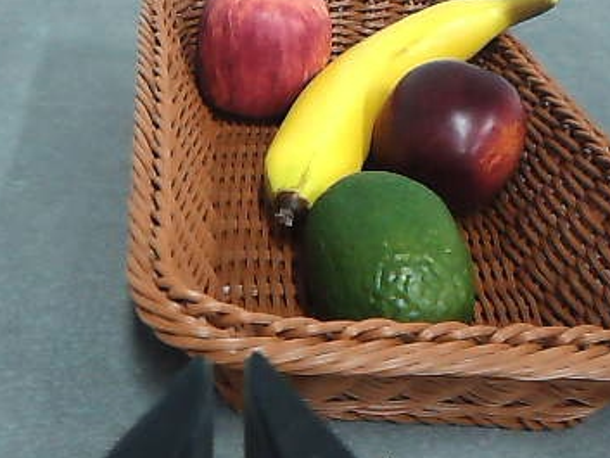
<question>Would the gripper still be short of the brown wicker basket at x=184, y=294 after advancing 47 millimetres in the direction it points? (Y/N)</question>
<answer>Y.</answer>
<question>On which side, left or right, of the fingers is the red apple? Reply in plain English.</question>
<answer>Right, as far as I can tell.</answer>
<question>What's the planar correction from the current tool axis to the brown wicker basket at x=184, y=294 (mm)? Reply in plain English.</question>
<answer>You'd move 13 millimetres to the left and 32 millimetres down.</answer>
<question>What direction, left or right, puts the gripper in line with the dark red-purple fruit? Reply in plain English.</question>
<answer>right</answer>
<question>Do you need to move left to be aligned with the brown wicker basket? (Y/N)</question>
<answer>Y.</answer>
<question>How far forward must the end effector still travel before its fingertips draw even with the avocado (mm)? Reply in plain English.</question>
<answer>123 millimetres along the approach axis.</answer>
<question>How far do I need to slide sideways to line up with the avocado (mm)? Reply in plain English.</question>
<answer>Approximately 50 millimetres to the right.</answer>
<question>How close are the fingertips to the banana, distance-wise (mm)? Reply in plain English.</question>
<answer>The fingertips are 268 millimetres from the banana.</answer>
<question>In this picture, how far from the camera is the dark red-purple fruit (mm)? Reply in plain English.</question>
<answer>327 millimetres.</answer>
